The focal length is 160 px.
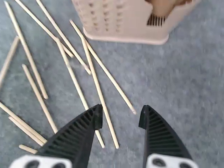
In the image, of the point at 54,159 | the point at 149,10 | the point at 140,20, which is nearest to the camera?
the point at 54,159

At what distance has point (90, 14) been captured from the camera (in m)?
0.190

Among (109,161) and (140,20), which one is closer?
(140,20)

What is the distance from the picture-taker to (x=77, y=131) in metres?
0.097

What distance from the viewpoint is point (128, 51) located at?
10.47 inches

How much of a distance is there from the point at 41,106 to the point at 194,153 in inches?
9.87

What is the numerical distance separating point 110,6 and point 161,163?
0.156 metres

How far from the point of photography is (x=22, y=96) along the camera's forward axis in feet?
0.845

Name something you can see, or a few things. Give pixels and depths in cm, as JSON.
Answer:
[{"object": "basket", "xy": [122, 21], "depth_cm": 19.9}]

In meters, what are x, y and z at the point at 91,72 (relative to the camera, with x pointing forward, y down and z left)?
(0.258, -0.020, 0.038)

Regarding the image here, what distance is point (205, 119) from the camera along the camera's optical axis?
9.81 inches

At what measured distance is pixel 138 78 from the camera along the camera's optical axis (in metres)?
0.260

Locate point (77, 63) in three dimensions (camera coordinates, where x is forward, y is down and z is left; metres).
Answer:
(0.264, -0.034, 0.064)

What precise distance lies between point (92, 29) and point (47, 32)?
0.091m

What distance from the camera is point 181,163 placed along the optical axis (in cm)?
7.4

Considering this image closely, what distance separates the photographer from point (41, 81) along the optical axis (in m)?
0.260

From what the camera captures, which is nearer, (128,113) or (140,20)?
(140,20)

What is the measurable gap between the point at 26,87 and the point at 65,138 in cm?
20.7
